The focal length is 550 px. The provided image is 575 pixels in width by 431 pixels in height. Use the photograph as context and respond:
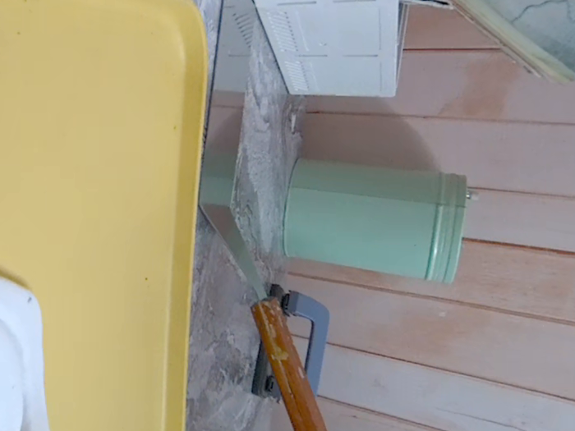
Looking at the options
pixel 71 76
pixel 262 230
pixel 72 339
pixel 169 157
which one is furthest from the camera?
pixel 262 230

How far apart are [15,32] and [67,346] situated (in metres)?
0.112

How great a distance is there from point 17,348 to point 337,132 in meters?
0.587

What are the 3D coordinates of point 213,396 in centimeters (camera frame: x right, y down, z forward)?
(-5.8, 12.9, 43.1)

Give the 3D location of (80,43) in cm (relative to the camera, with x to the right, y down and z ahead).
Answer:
(-7.0, -5.7, 18.0)

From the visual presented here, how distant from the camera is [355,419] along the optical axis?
2.456ft

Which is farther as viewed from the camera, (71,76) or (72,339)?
(72,339)

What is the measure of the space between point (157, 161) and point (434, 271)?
16.19 inches

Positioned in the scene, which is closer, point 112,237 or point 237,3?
point 112,237

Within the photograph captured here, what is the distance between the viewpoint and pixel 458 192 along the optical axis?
1.990ft

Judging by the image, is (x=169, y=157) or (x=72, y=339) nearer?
(x=72, y=339)

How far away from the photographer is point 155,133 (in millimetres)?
251

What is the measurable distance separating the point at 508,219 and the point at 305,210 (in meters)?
0.215

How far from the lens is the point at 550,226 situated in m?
0.693

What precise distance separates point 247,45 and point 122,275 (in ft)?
0.704

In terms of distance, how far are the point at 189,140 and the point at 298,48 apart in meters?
0.209

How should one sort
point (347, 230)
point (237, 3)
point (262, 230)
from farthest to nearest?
point (347, 230) > point (262, 230) > point (237, 3)

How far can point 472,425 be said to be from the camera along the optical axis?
0.728 metres

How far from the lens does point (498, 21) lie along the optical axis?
379mm

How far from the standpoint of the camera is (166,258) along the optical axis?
0.286 m

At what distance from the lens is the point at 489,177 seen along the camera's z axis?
697 millimetres

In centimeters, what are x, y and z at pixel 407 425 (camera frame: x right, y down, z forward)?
(12.3, 22.7, 74.0)

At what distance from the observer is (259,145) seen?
47.2cm
